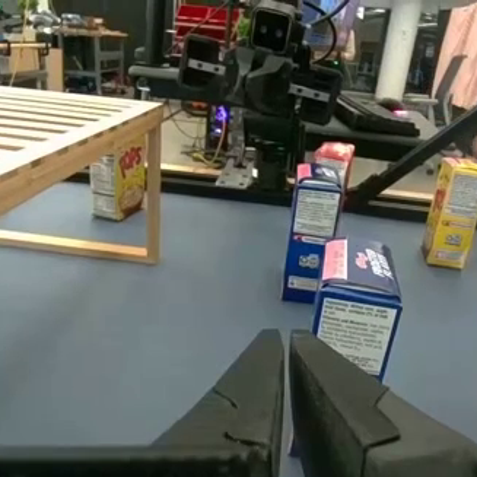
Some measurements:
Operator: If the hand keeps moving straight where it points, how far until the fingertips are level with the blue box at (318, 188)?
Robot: The blue box at (318, 188): 320 millimetres.
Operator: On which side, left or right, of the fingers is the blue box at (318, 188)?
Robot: right
